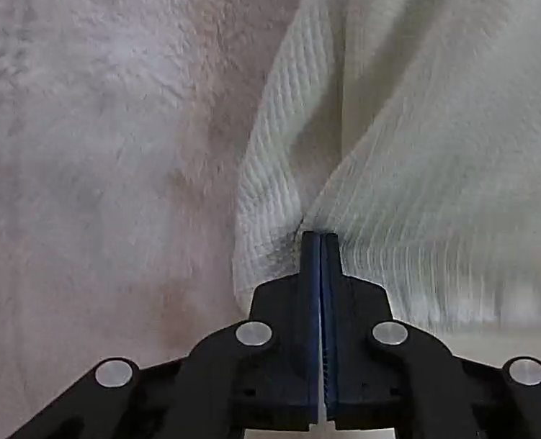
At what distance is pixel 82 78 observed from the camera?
14.8 centimetres

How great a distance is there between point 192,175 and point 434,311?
10.3 cm

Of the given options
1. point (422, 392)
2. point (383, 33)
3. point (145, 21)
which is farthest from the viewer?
point (145, 21)

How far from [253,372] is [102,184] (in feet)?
0.372

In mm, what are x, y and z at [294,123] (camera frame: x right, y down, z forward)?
(7, -30, 136)

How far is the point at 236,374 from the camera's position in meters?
0.077

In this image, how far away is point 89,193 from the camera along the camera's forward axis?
16.7 centimetres

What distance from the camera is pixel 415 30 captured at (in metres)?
0.110

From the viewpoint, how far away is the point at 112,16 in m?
0.141

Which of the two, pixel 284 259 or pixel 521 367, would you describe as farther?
pixel 284 259

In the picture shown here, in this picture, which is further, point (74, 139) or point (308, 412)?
point (74, 139)

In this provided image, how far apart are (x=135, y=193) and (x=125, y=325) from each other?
6.1 centimetres

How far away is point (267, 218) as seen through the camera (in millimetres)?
142

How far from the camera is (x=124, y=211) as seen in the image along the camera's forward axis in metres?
0.169

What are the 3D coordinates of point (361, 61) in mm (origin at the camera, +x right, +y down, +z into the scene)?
(26, -45, 120)

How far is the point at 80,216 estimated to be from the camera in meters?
0.170

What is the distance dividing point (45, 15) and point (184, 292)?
123 millimetres

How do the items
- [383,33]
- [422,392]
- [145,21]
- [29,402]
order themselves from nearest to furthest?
[422,392] < [383,33] < [145,21] < [29,402]

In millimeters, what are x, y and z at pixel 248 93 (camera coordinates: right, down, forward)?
(-8, -44, 151)

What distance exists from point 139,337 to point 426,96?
0.499 feet

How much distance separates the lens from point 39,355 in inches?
7.51

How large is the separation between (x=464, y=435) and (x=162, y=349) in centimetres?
15.3

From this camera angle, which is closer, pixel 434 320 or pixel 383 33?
pixel 383 33
